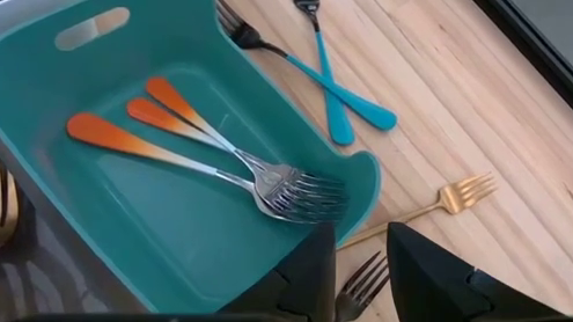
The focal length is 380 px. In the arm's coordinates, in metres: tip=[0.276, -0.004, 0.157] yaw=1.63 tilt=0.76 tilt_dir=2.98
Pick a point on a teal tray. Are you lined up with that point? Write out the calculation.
Teal tray: pixel (32, 89)
Where the gripper would land if lowered vertically: (295, 285)
Offset right in the picture ~ -0.169 m
Offset up in the picture ~ 0.104 m
Picture right, in the arm's axes = (cos(yaw), sin(yaw)) = (cos(1.63), sin(1.63)) = (-0.059, 0.998)
Picture up, in the arm's axes = (-sin(yaw), cos(yaw)) = (-0.998, -0.059)
Move = offset right * picture right + offset up * picture up = -0.169 * (-0.059, 0.998) + 0.104 * (-0.998, -0.059) = (-0.094, -0.175) m
Goal = tip + move = (0.276, -0.004) + (-0.094, -0.175) = (0.182, -0.179) m
Distance to move = sqrt((-0.094)**2 + (-0.175)**2) = 0.199 m
Lined up (within 0.02 m)? 0.199 >= 0.02, so no
